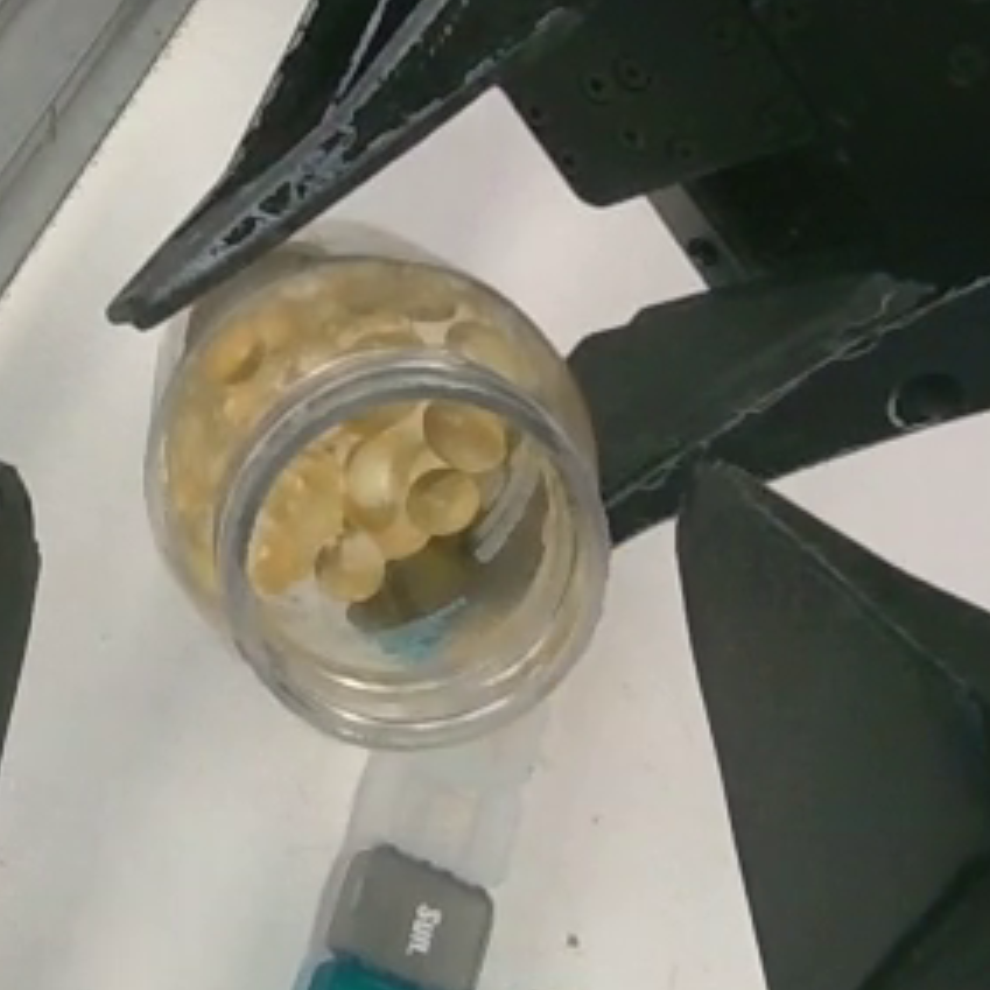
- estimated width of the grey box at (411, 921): 3 centimeters
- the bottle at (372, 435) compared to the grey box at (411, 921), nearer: the bottle
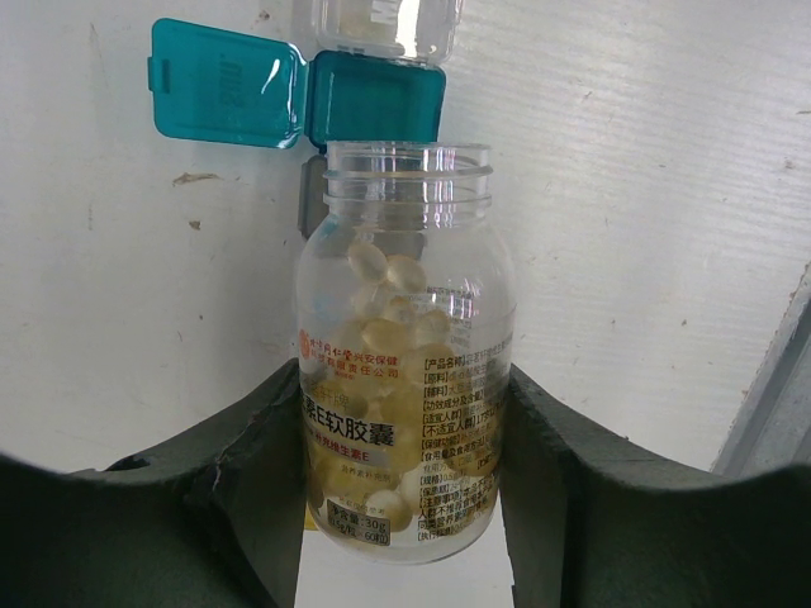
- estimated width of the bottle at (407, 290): 5 centimeters
